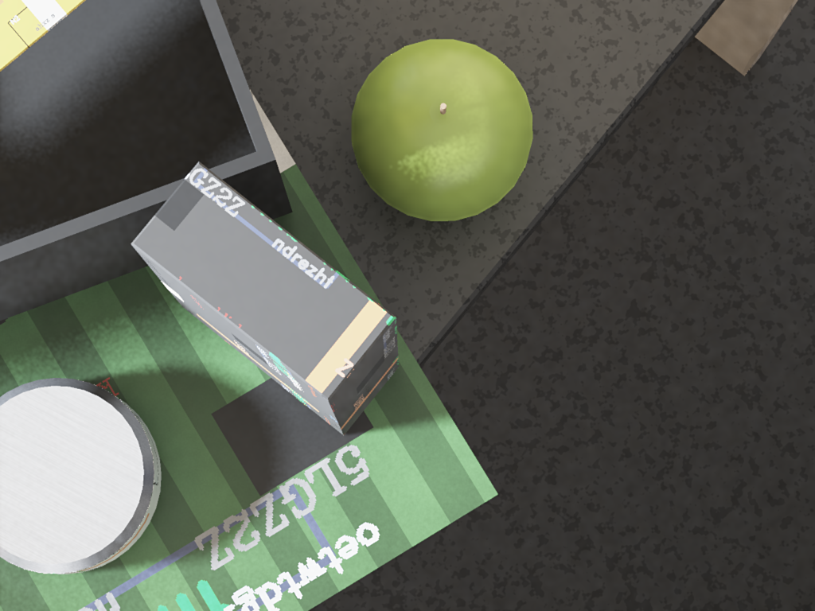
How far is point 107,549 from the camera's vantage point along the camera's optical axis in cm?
90.5

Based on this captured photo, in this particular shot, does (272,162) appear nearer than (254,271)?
No

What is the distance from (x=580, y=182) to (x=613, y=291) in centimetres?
9.0

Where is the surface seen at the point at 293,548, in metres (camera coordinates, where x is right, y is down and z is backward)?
(-0.051, 0.109, -0.939)

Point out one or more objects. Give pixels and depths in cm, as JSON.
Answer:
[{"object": "can", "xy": [72, 476], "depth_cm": 90.8}]

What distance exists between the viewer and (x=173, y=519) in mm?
940

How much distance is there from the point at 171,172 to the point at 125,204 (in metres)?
0.123

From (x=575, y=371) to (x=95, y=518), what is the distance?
2.562 ft

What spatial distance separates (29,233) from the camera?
3.132ft

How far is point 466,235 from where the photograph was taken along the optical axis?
37.69 inches

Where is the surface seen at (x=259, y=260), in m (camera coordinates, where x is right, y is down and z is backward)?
(-0.054, -0.017, -0.774)

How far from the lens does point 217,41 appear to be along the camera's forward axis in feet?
2.776

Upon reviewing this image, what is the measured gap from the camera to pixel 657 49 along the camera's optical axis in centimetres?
96.9

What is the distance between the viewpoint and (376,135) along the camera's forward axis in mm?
899

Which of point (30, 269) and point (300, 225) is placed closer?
point (30, 269)

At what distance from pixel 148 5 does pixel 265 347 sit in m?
0.260

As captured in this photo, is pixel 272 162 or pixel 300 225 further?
pixel 300 225

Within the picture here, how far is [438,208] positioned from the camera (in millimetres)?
907
